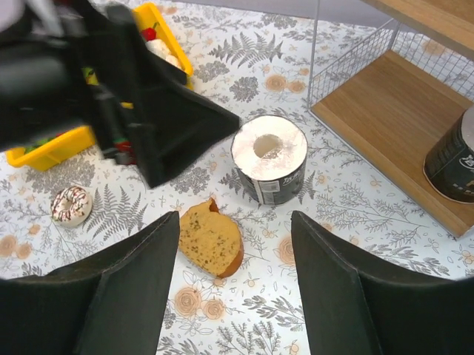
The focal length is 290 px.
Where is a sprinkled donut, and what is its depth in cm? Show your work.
Pixel: (71, 206)
Opposite edges: (59, 223), (84, 190)
Apparent size = √((84 - 59)² + (223 - 190)²) = 41 px
True size ≈ 6.6 cm
Depth = focal length · true size / apparent size = 290 · 6.6 / 41 = 46.7 cm
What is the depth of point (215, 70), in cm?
59.1
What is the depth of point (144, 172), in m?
0.174
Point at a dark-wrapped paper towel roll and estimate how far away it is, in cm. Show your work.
Pixel: (269, 149)
Opposite edges: (269, 115), (269, 204)
Apparent size = 204 - 115 = 89 px
True size ≈ 13.0 cm
Depth = focal length · true size / apparent size = 290 · 13.0 / 89 = 42.4 cm
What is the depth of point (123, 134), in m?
0.185
